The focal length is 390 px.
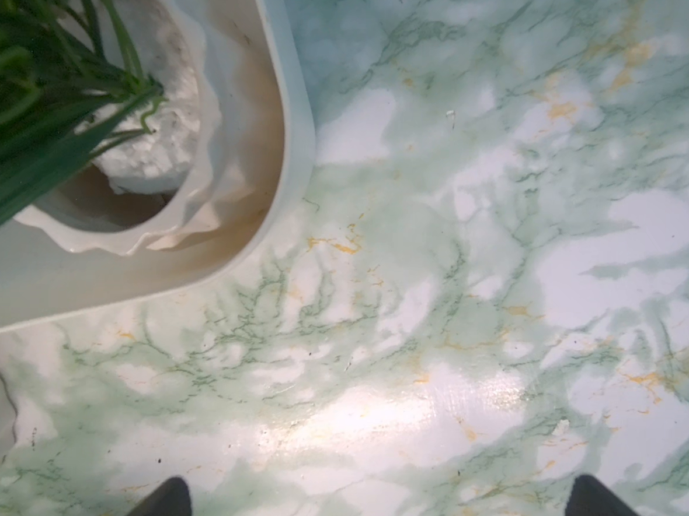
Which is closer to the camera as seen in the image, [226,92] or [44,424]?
[226,92]

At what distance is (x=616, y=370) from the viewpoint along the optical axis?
200 mm

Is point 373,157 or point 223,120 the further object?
point 373,157

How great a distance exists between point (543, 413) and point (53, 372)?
0.280 meters

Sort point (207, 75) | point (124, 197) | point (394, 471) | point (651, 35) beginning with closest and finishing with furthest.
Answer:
1. point (207, 75)
2. point (124, 197)
3. point (651, 35)
4. point (394, 471)

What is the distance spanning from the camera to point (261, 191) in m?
0.144

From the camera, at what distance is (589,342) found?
19.9 cm

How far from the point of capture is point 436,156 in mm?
193

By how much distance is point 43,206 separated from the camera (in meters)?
0.125

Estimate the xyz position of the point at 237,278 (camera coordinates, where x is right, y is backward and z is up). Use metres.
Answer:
(-0.056, -0.213, -0.010)

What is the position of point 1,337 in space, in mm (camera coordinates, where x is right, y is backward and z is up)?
(-194, -234, -43)

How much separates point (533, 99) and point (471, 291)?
9.2cm

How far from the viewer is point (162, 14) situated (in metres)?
0.121

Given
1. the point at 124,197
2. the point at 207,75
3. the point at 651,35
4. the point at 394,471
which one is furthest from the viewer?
the point at 394,471

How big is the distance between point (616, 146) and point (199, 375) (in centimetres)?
24.4

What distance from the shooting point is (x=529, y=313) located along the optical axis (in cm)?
20.0

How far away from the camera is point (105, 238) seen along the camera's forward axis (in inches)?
5.01

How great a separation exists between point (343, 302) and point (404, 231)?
4.8cm

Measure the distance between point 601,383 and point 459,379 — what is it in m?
0.076

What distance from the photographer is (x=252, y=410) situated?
22.5 centimetres

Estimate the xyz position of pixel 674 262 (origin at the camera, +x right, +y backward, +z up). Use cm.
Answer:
(16.9, -18.9, -0.2)

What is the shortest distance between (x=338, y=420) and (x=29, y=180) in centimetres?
17.6

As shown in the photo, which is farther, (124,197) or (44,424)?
(44,424)
